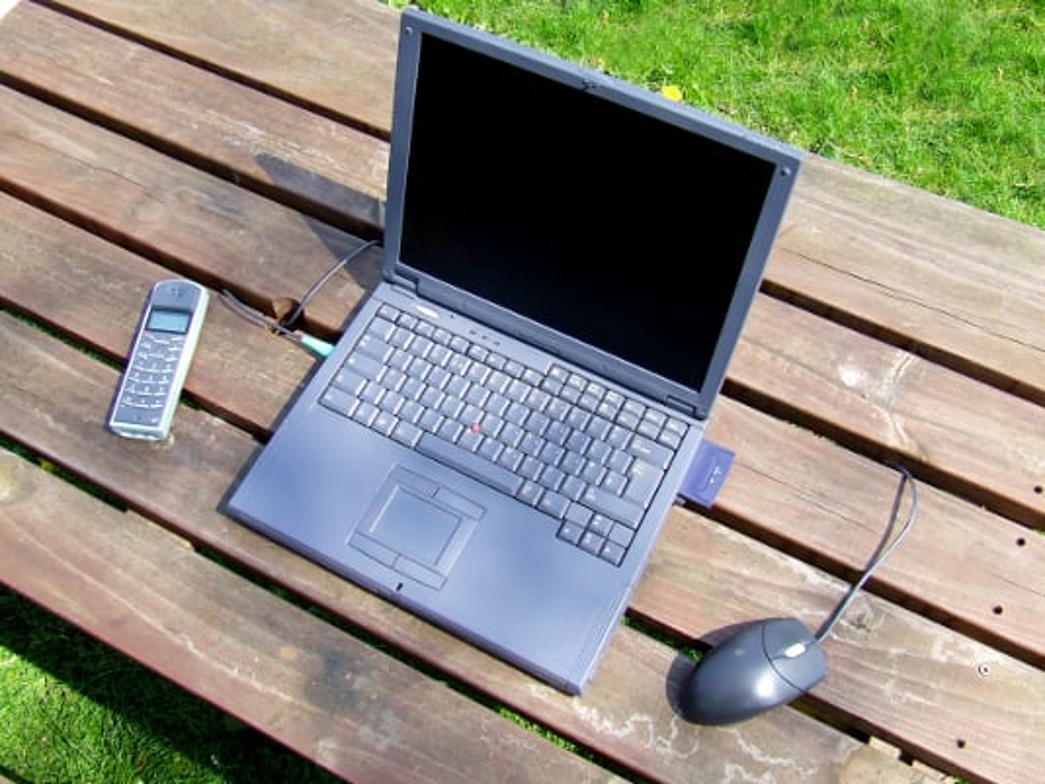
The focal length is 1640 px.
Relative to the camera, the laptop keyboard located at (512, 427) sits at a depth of 1.331 meters.
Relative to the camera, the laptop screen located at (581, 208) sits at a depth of 1.275 meters.
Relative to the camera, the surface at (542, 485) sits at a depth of 1.311 meters.
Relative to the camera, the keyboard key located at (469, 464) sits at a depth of 1.318 meters.
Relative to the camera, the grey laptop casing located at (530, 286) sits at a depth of 1.338 meters.
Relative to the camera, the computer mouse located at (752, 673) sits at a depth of 1.225 meters.
